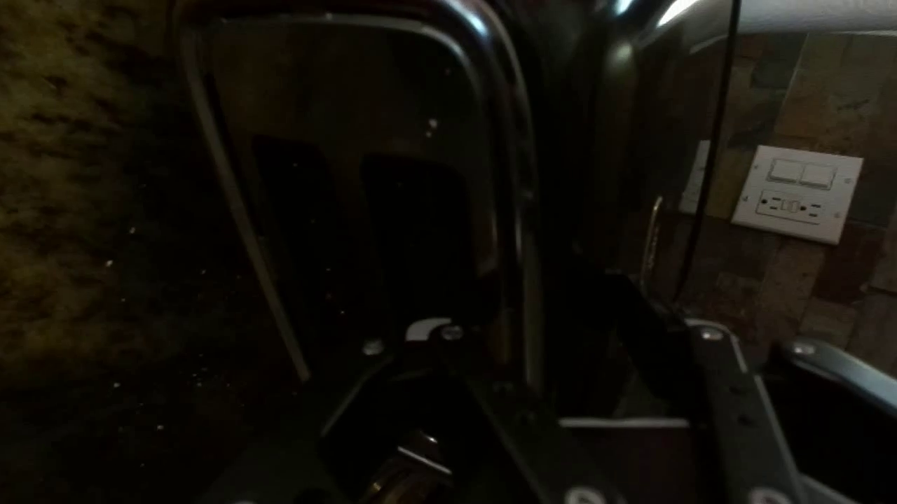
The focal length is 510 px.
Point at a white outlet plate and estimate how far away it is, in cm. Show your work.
Position in the image: (802, 180)
Endpoints: (787, 235), (805, 151)
Span in the image = √((805 − 787)² + (235 − 151)²) = 86 px
True span ≈ 10.8 cm
Distance from the camera = focal length × true span ÷ span in the image = 510 × 10.8 ÷ 86 = 64.0 cm
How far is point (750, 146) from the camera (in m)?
0.659
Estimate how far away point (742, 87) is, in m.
0.686
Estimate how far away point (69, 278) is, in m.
0.210
